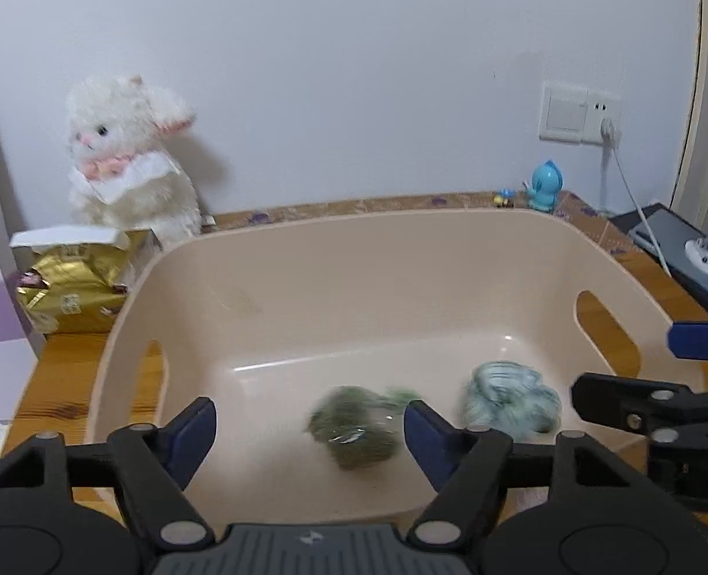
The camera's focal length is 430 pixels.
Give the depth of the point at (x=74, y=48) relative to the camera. About 39.8 cm.
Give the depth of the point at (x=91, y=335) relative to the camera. About 37.2 cm.
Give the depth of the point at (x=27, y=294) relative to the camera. About 34.2 cm.
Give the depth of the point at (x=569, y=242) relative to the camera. About 29.0 cm.
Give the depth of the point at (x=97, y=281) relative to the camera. About 35.6 cm.
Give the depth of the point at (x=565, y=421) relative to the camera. About 28.3 cm.
